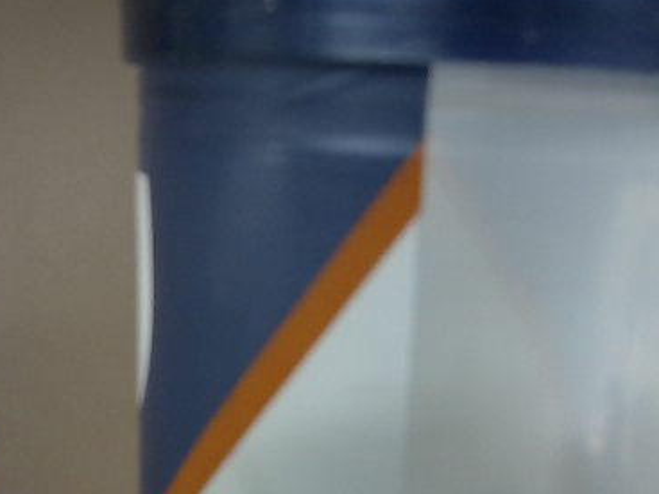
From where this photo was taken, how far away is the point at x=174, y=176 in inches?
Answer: 3.9 inches.
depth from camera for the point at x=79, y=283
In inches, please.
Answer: The point at x=79, y=283 sits about 9.7 inches away.
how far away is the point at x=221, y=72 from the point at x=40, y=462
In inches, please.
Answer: ~7.5 inches
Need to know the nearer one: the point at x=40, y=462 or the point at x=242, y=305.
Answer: The point at x=242, y=305 sits closer.
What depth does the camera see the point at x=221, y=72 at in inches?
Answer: It's about 3.6 inches away.
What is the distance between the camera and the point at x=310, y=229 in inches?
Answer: I'd say 3.6 inches.
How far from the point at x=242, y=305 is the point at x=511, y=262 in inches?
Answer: Around 1.2 inches, point to point.
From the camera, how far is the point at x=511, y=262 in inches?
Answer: I'd estimate 3.7 inches.
